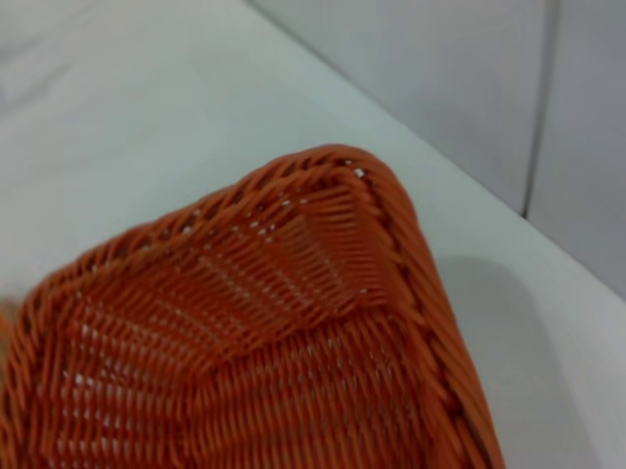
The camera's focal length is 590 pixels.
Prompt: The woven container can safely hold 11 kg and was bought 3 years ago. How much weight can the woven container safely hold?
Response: It can safely hold 11 kg.

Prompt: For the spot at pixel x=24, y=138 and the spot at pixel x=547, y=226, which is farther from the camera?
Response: spot at pixel x=24, y=138

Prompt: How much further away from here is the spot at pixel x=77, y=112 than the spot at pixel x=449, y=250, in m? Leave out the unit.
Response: 0.133

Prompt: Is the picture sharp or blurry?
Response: Somewhat blurry

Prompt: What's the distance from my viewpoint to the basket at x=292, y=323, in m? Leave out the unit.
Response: 0.345

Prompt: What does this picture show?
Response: An empty reddish-brown woven basket sits on a white surface beside a pale panelled wall.

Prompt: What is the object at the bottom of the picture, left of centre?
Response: A woven basket

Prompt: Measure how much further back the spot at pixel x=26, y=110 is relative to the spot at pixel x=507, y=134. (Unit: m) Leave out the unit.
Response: 0.193

